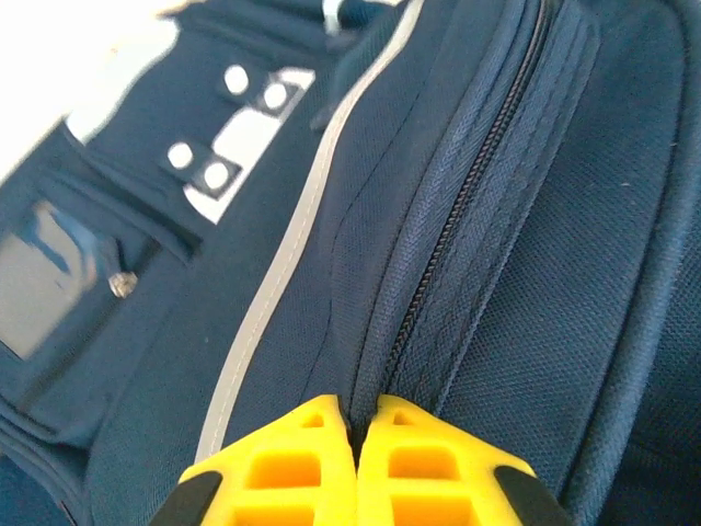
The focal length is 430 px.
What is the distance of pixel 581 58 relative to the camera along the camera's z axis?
10.2 cm

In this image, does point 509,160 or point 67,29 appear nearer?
point 509,160

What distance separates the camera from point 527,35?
0.098 meters

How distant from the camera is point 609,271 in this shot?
0.091 metres

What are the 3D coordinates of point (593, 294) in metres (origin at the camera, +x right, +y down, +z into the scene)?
(0.051, 0.007, 0.090)

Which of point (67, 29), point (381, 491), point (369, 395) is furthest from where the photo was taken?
point (67, 29)

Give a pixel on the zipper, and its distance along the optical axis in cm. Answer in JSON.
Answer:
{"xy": [460, 208], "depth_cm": 9.1}

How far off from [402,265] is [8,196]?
0.309m

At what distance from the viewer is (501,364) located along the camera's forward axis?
0.296 feet

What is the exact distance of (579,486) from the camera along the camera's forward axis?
0.254ft

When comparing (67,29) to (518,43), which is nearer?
(518,43)

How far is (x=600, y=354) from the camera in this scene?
3.33 inches

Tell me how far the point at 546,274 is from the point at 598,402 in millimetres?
28

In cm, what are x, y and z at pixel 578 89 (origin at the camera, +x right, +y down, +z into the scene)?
(5.4, -4.1, 10.1)

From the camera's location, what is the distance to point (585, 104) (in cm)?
11.0

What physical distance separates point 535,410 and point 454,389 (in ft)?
0.053

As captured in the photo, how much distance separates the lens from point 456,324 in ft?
0.289

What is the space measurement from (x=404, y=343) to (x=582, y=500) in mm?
42
